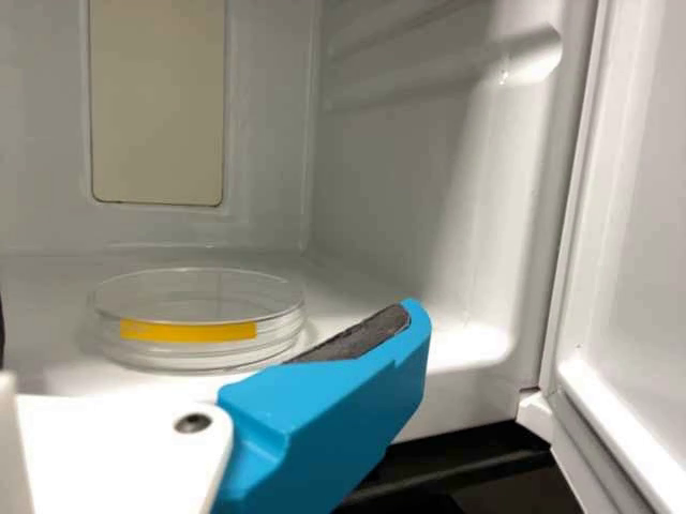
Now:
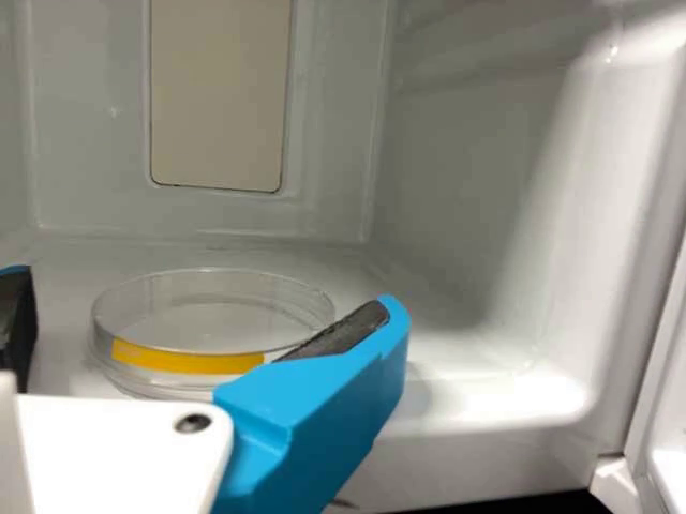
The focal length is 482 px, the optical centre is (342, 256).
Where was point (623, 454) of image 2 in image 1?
[538, 388]
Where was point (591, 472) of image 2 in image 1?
[516, 406]
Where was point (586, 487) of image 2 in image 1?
[513, 418]
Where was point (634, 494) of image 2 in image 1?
[549, 414]
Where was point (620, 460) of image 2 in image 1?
[537, 393]
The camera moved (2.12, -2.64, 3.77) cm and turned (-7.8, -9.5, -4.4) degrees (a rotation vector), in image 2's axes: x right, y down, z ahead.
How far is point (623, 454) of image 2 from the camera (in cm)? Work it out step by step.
Match in image 1: (538, 388)
Lens distortion: small
Without the rotation = (538, 388) rotated by (7.8, 9.5, 4.4) degrees = (622, 346)
Disparity in y = 346 − 454 = -108 px
Pixels from centre = 346 − 256 = 90 px
Depth = (focal length × move down − pixels from centre × move ahead) / disparity = (482 × (-2.64) − 90 × 3.77) / (-108) = (-1272.48 − 339.3) / (-108) = -1611.78 / (-108) = 14.9 cm
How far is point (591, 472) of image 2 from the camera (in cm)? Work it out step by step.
Match in image 1: (516, 406)
Lens distortion: small
Without the rotation = (516, 406) rotated by (7.8, 9.5, 4.4) degrees = (594, 361)
Disparity in y = 361 − 472 = -111 px
Pixels from centre = 361 − 256 = 105 px
Depth = (focal length × move down − pixels from centre × move ahead) / disparity = (482 × (-2.64) − 105 × 3.77) / (-111) = (-1272.48 − 395.85) / (-111) = -1668.33 / (-111) = 15.0 cm
